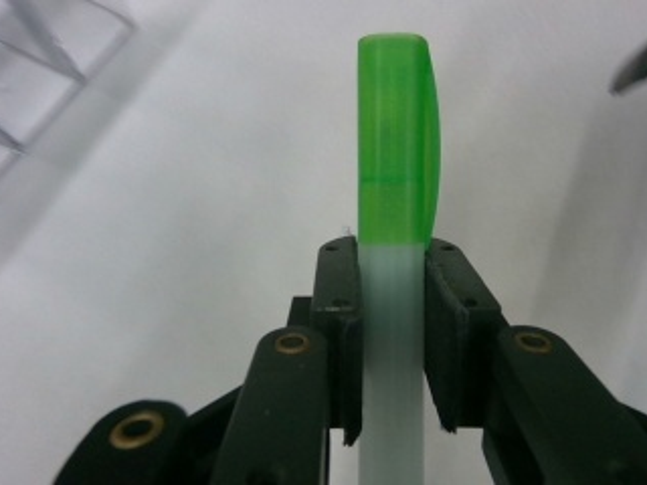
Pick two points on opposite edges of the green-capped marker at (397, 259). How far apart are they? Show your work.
Real span ≈ 1.4 cm
Edge pixels: (360, 259), (423, 259)
Apparent span = 423 - 360 = 63 px
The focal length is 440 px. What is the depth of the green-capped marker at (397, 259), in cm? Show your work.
Distance = focal length × real span / apparent span = 440 × 1.4 / 63 = 9.8 cm
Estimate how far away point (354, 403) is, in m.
0.078
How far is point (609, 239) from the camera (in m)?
0.196
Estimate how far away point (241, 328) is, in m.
0.170
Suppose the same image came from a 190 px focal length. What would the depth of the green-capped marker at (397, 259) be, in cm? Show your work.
Distance = focal length × real span / apparent span = 190 × 1.4 / 63 = 4.2 cm
